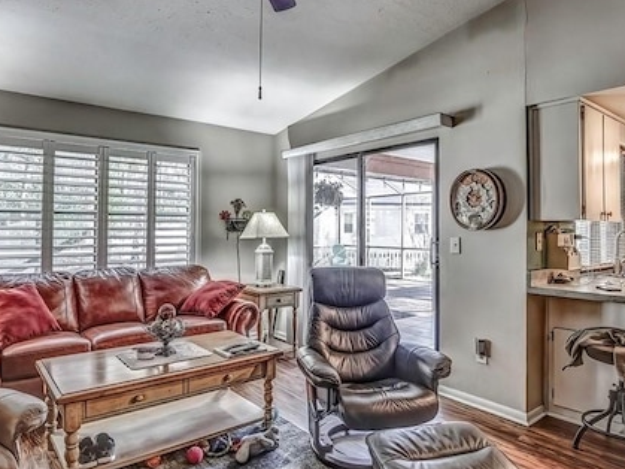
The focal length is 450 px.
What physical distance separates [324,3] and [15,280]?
3348mm

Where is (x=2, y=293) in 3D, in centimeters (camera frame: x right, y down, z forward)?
(-242, 46, 354)

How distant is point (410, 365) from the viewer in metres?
2.93

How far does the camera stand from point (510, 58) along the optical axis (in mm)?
3347

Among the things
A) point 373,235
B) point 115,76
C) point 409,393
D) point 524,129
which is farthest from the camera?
point 373,235

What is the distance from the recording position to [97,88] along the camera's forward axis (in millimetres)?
4155

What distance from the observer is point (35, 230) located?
4.14 meters

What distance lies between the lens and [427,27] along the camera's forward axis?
11.9ft

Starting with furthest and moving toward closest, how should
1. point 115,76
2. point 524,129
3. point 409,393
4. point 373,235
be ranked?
point 373,235 > point 115,76 > point 524,129 > point 409,393

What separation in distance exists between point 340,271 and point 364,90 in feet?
6.76

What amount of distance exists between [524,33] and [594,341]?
2.20 metres

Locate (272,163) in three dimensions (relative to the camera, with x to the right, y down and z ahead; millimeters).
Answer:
(-520, -921, 5803)

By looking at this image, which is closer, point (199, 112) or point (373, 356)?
point (373, 356)

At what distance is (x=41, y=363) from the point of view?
2.77 meters

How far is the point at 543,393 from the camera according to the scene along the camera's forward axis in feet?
11.4

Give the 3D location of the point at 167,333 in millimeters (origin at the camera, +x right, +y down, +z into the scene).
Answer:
(-918, 627, 2890)

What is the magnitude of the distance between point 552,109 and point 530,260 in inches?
43.3

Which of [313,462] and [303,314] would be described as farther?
[303,314]

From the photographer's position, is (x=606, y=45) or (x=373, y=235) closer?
(x=606, y=45)

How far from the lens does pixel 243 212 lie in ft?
17.7

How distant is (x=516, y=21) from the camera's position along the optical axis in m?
3.31

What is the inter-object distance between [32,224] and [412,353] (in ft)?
11.5

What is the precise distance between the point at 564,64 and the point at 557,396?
2418mm
